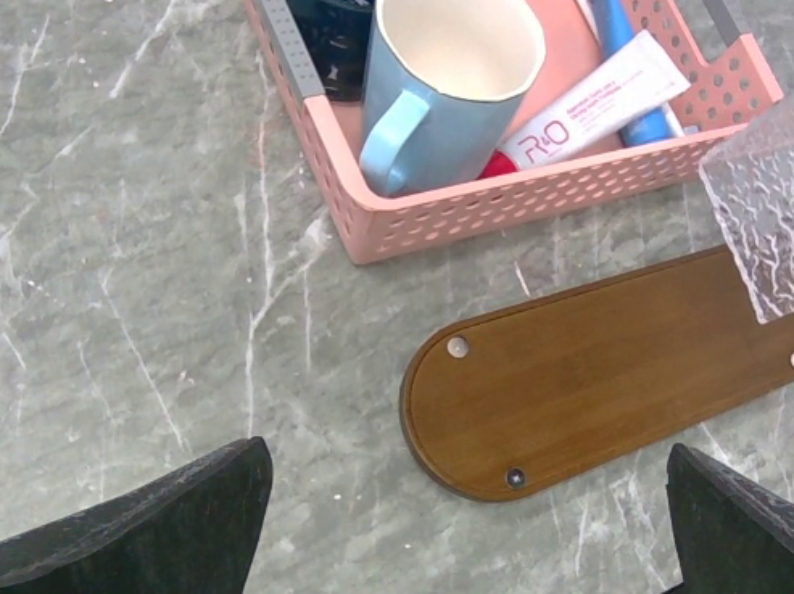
Is the wooden tray at pixel (574, 375) sitting left or right of the fingertips?

right

Please say whether the pink basket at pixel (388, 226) lies to the right of the robot's hand. Reply YES or NO.

NO.

Side offset from my fingertips to the white toothpaste tube? [centimetres] A rough figure will do.

9 right

how far till the fingertips are even with the pink basket
[centimetres] A rough figure will do. Just the number.

20

How far away from the viewer does the wooden tray at pixel (574, 375) sit? [centimetres] A rough figure will do. Just the number.

40

Along the approach vector, what's the offset from the TCP to the pale blue mug? [centimetres] A rough figure will do. Just the number.

26

